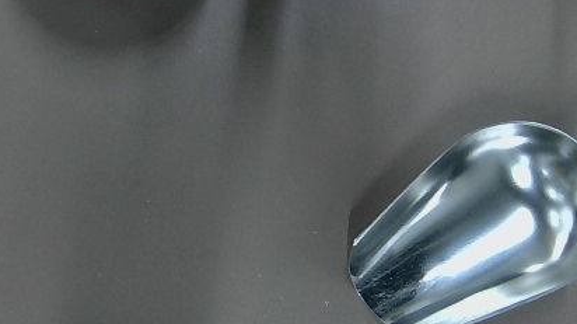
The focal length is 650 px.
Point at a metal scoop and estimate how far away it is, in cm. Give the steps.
Location: (503, 222)
Opposite edges: (487, 128), (552, 291)
Span in pixels = sqrt((552 - 487)**2 + (291 - 128)**2) = 175 px
Actual span ~ 9.7 cm
Depth = focal length * actual span / span in pixels = 650 * 9.7 / 175 = 36.0 cm
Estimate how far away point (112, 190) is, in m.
0.406
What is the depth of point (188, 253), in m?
0.399
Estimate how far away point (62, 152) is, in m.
0.410
